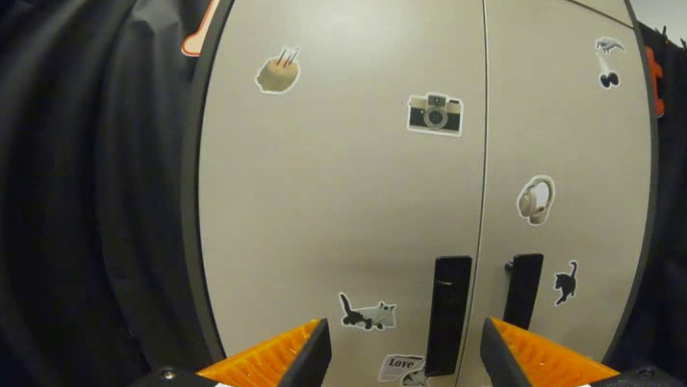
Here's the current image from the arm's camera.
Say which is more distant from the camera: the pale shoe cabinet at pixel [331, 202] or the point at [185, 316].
The point at [185, 316]
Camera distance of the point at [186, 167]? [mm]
243 mm
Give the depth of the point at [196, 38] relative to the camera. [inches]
18.5 in
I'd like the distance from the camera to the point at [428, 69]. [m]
0.228 m
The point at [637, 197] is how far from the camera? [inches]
9.2 in
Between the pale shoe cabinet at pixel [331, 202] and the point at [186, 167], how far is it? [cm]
13.2 cm
